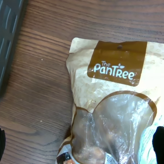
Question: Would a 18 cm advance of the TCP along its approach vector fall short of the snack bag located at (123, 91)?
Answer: No.

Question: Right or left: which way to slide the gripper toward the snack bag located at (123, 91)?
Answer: Right, judging by the image.

